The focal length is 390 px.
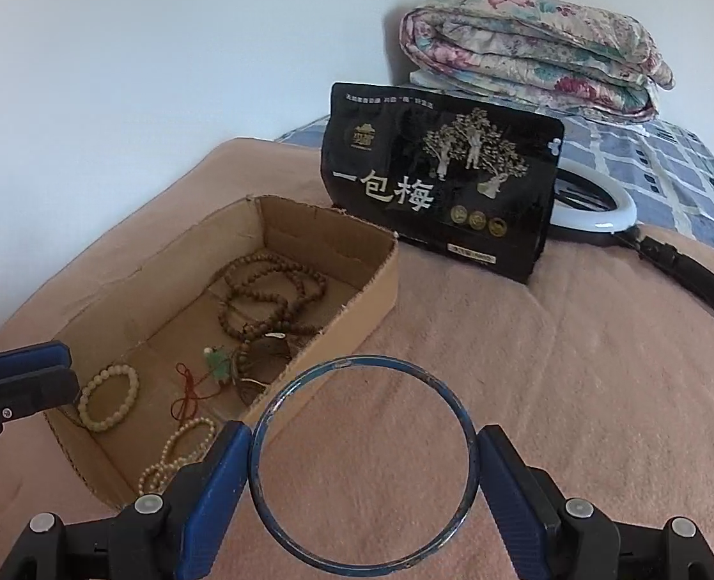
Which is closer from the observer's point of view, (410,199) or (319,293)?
(319,293)

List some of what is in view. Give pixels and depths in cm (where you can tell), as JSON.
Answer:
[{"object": "ring light", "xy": [593, 205]}, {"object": "blue bangle", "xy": [357, 360]}, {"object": "box", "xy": [350, 314], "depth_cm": 24.6}]

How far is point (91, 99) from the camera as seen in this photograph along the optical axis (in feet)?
1.288

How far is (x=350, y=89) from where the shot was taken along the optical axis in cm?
36.6

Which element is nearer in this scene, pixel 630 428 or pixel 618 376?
pixel 630 428

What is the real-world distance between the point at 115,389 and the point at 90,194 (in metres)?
0.328

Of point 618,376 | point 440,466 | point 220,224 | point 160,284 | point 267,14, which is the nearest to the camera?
point 440,466

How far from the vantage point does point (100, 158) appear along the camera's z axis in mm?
441

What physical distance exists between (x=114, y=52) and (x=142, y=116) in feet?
0.377

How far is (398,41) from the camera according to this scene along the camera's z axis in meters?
1.033

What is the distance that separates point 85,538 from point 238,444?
0.052 meters

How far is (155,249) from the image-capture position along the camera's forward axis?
423 millimetres

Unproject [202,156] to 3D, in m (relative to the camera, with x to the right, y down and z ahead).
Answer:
(-0.259, -0.229, 0.607)

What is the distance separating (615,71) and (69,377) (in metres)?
1.150

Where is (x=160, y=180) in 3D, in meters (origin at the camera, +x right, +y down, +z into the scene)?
(-0.305, -0.177, 0.547)

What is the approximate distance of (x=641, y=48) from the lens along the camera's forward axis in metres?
0.631

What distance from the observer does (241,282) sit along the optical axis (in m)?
0.339

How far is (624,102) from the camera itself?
773 mm
